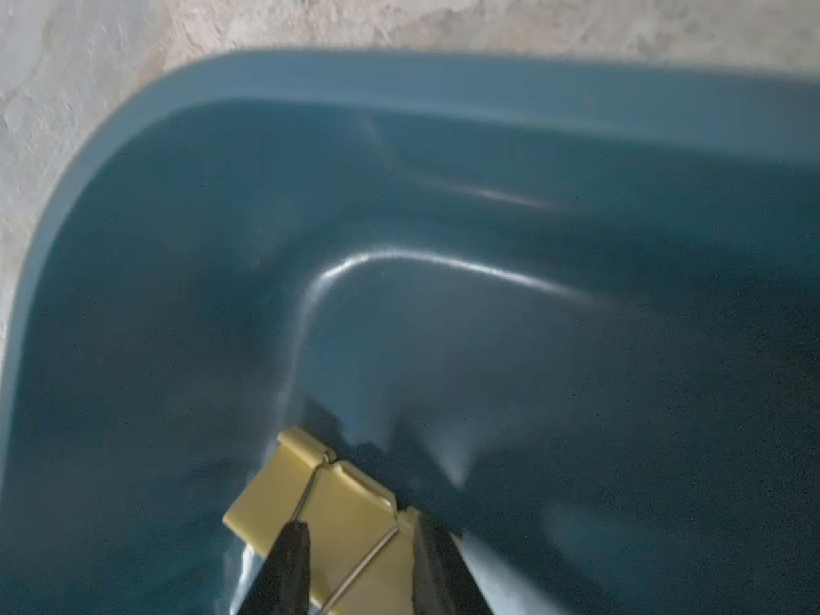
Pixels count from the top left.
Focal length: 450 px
How much space is there between your fingertips and the yellow clip? Tell me briefly. -> About 18 mm from the yellow clip.
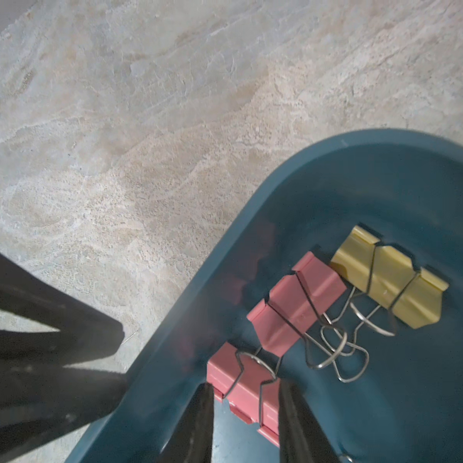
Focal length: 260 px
How much space is there between your fingertips and the pink clip at (224, 370)? Tell me briefly. -> About 46 mm from the pink clip at (224, 370).
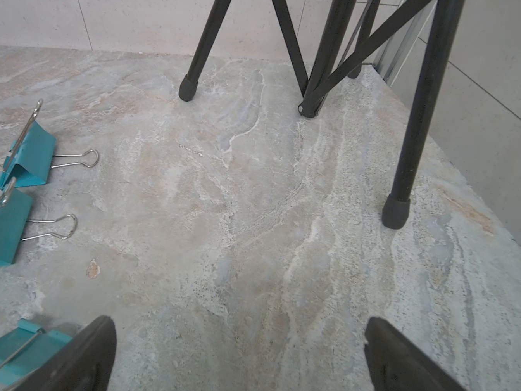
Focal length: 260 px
How much space is there between your fingertips and the teal clip at (27, 346)? Tell me briefly. -> About 117 mm from the teal clip at (27, 346).
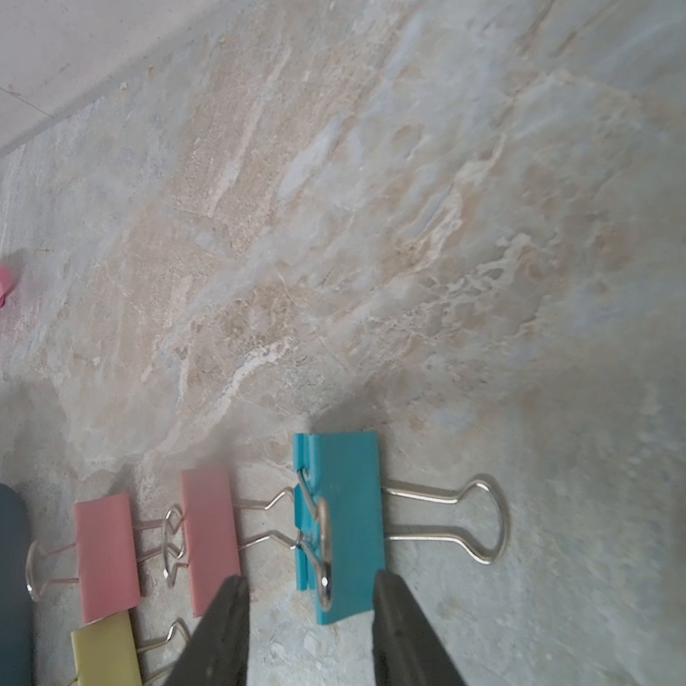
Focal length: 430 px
How much space is there between your fingertips and the teal binder clip at (339, 515)? Tell me briefly. -> About 34 mm from the teal binder clip at (339, 515).
